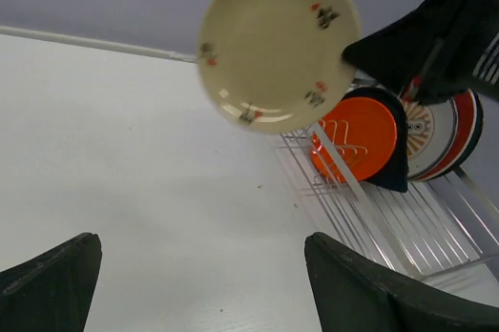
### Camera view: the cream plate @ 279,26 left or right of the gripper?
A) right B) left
A

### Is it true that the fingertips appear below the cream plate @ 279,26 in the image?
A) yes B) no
A

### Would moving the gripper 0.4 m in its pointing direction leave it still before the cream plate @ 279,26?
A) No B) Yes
A

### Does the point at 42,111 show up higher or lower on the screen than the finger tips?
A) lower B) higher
B

